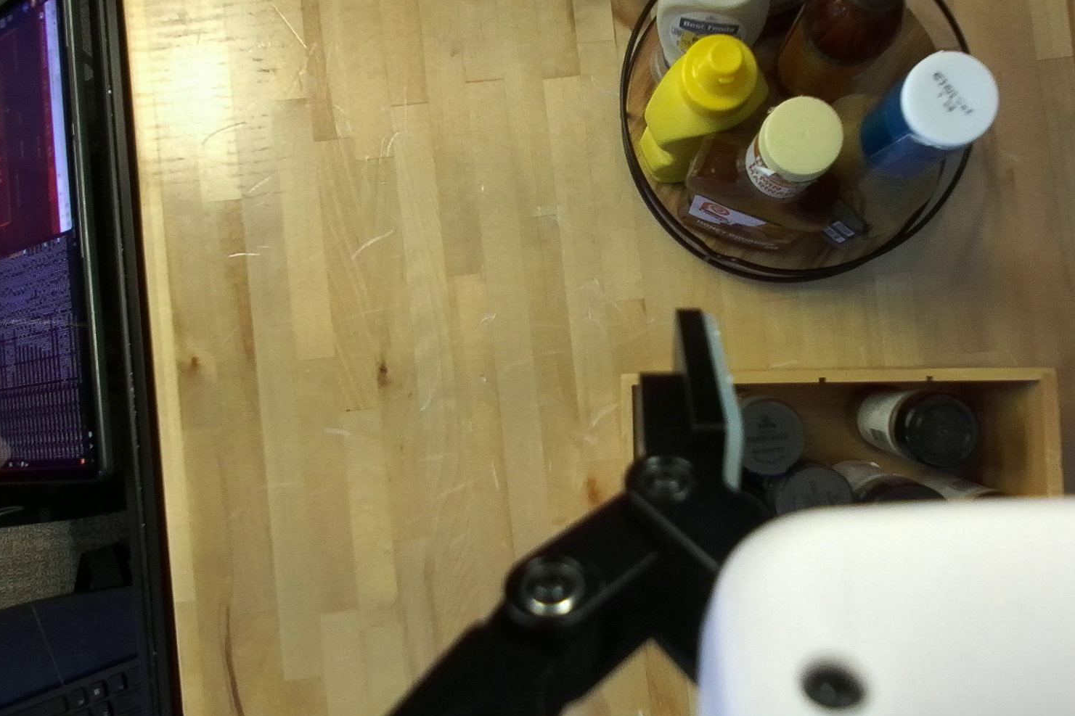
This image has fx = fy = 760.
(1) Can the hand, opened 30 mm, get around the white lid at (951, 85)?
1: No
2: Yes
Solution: 1
